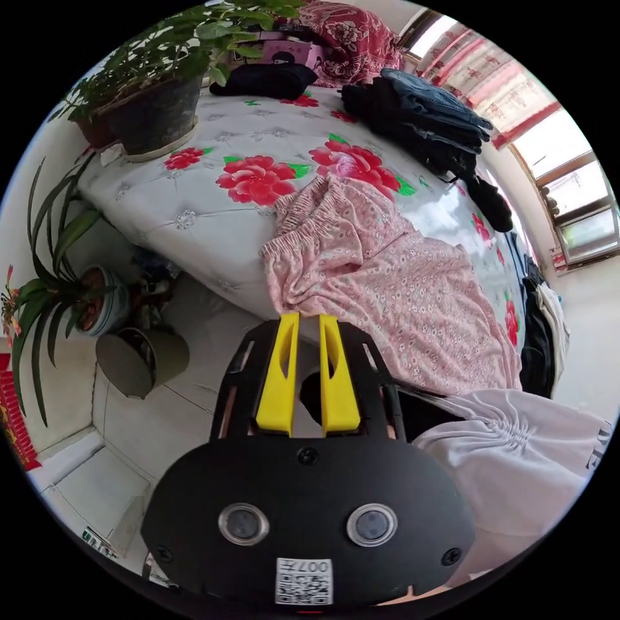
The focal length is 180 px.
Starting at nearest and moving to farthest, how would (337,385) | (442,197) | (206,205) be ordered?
1. (337,385)
2. (206,205)
3. (442,197)

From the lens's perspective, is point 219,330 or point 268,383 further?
point 219,330

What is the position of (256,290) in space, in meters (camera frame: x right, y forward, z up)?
(-0.069, 0.218, 0.031)

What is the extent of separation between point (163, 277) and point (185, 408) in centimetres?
72.4

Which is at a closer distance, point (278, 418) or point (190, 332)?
point (278, 418)

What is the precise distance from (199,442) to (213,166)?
1.247 metres

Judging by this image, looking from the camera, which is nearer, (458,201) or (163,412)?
(458,201)

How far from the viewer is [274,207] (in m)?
0.223

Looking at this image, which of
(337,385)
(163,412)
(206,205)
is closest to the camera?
(337,385)

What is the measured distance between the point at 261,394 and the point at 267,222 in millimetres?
216

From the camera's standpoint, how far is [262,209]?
21.7cm

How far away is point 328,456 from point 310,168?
360mm

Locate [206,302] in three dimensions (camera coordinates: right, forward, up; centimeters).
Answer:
(-58.0, 90.7, 7.0)

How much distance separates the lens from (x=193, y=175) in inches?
7.72

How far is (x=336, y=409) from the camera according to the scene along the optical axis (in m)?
0.065

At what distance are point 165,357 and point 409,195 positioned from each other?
95.9 cm

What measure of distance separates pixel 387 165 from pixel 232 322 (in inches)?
37.29

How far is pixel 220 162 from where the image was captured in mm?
212

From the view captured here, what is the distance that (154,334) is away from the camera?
1.927ft

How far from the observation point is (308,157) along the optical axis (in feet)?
0.832

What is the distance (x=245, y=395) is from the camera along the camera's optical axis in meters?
0.068

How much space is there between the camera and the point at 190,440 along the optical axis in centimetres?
77.3

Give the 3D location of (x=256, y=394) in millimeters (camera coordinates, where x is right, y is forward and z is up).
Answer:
(-23, 69, -33)
